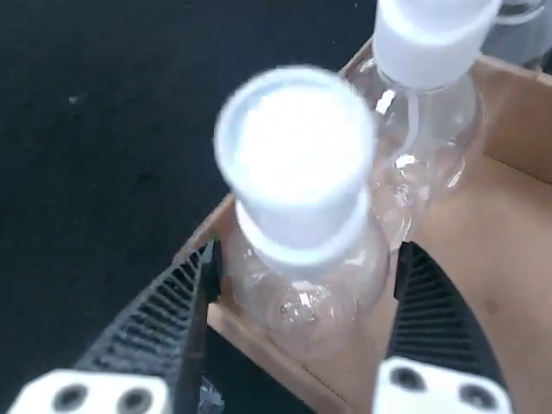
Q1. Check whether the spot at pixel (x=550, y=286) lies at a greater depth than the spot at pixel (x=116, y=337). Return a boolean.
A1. true

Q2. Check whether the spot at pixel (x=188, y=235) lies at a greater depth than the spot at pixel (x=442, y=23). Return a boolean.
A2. true

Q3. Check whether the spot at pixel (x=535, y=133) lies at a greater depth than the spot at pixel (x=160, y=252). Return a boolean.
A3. false

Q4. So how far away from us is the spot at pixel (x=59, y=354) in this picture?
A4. 7.2 inches

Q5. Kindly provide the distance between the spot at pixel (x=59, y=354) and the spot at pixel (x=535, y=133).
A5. 9.2 inches

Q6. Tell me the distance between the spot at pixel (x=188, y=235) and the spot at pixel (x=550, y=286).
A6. 6.5 inches

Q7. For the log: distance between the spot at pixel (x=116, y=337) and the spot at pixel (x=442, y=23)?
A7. 3.5 inches

